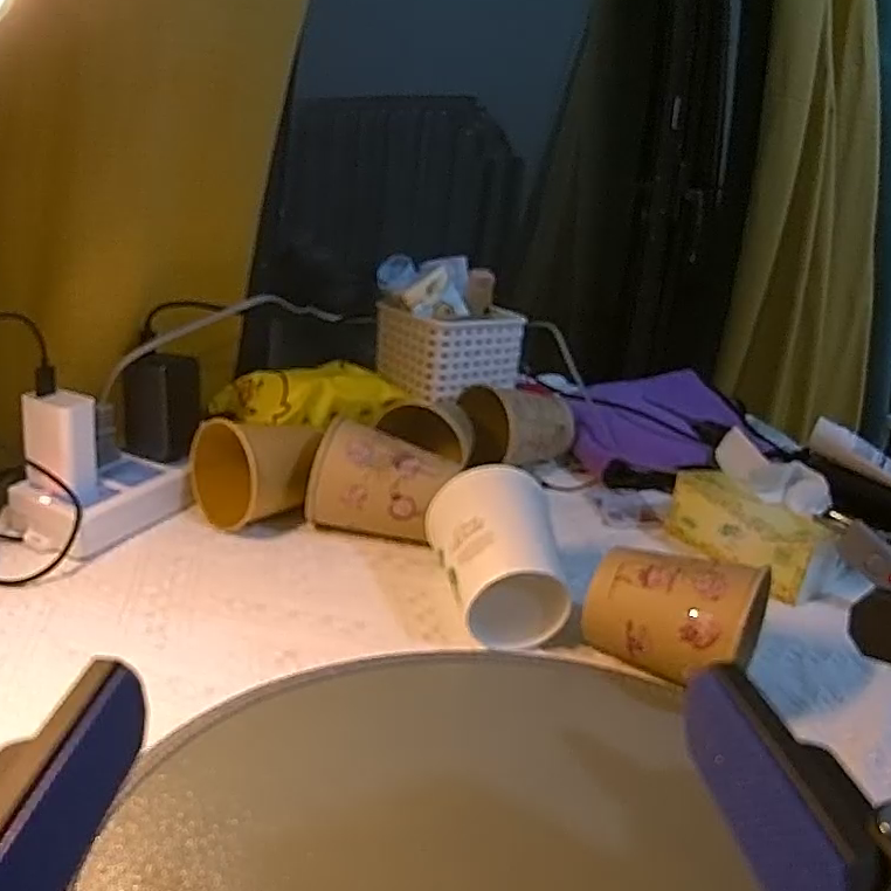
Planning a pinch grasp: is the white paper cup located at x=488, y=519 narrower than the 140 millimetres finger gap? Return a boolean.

True

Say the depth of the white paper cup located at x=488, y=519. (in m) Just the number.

0.367

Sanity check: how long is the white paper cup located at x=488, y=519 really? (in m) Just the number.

0.099

